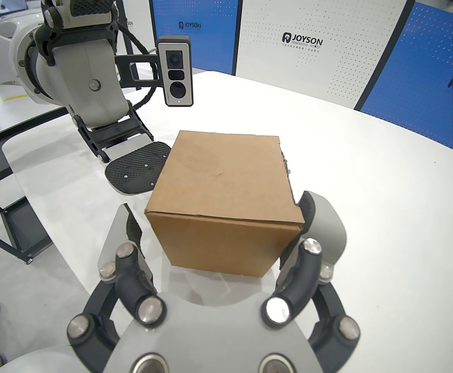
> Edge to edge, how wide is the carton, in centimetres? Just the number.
8.0
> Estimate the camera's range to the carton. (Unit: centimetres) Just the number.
9.7
